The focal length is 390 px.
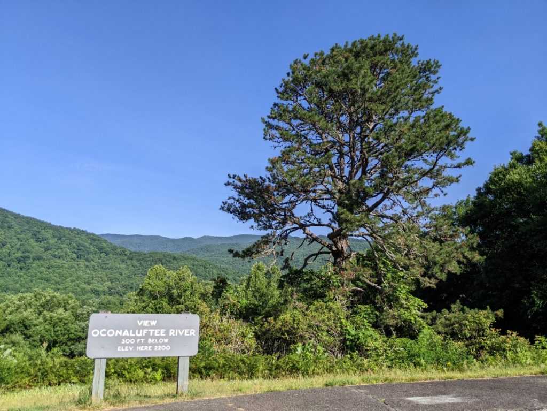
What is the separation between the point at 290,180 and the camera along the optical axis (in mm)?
14445

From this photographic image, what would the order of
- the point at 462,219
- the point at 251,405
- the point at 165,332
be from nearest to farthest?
the point at 251,405, the point at 165,332, the point at 462,219

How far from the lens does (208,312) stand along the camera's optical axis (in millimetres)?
13602

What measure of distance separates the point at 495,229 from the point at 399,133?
41.2 feet

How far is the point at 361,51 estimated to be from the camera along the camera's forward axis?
1712 centimetres

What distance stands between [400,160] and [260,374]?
939cm

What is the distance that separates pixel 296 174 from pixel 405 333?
7.49m

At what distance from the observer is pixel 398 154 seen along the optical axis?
14891mm

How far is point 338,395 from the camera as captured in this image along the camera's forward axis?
243 inches

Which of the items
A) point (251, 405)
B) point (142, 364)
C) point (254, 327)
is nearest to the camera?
point (251, 405)

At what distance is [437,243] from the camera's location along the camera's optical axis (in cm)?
1441

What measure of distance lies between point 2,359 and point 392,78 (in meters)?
15.7

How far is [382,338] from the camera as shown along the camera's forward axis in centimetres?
1227

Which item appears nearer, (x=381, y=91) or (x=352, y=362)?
(x=352, y=362)

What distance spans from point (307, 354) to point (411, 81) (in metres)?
12.4

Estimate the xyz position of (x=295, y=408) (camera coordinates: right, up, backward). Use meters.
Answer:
(0.30, -2.81, -5.40)

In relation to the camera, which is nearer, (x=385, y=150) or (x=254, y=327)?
(x=254, y=327)

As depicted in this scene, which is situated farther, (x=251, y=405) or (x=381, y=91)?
(x=381, y=91)

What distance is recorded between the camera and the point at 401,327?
50.5 feet

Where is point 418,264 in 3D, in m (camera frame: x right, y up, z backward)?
(5.39, -2.17, -14.45)

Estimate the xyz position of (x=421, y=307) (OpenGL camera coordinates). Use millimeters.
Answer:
(6009, -4140, -15828)

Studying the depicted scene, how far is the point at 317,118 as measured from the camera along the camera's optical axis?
51.1 feet

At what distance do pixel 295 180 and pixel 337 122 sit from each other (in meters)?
4.41
